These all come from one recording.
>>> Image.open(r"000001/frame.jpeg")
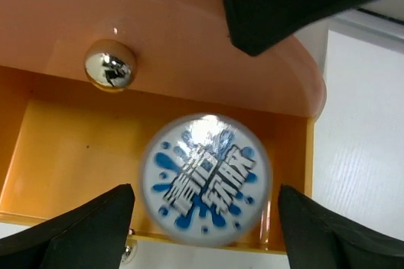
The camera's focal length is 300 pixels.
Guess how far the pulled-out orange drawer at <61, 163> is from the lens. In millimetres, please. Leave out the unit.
234
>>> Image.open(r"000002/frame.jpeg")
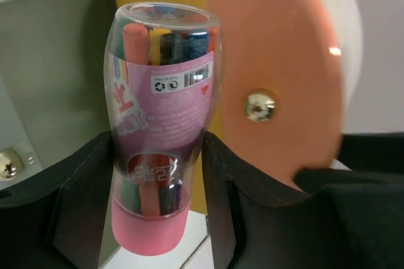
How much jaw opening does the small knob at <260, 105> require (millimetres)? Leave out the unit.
18
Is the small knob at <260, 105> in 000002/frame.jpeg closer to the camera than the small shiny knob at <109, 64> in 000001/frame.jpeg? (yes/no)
No.
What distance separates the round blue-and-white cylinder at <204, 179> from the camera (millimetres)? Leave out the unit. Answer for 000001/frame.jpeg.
167
